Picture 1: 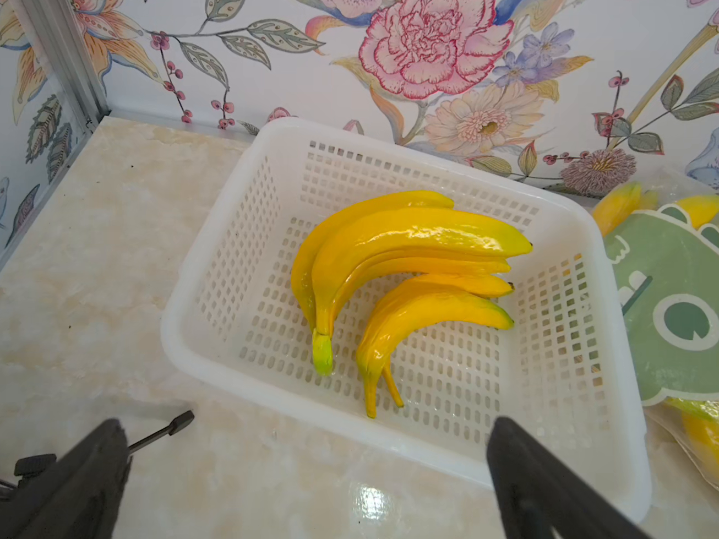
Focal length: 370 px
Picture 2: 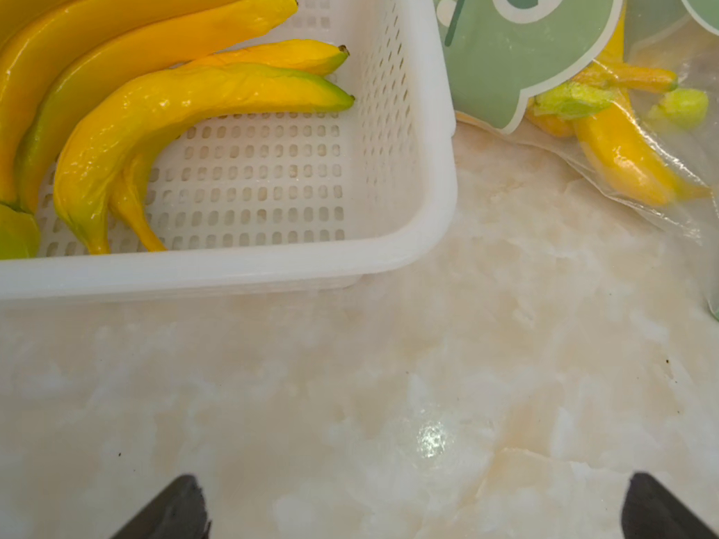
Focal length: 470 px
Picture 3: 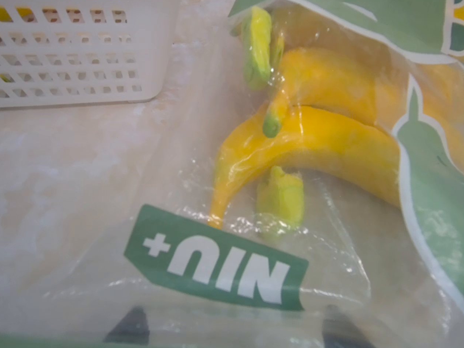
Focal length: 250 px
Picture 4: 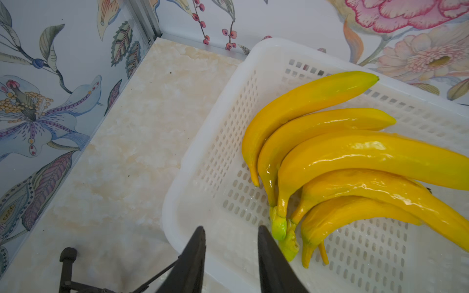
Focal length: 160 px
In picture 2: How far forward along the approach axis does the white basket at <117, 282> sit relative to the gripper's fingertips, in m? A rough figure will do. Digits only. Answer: 0.08
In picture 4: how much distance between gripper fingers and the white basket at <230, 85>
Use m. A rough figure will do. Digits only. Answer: 0.15
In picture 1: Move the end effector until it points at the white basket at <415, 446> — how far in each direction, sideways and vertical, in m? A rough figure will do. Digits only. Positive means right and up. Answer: 0.07, -0.14
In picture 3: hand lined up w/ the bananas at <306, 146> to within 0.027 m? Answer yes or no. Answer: no
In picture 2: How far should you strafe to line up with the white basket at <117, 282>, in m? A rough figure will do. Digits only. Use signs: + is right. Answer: -0.10
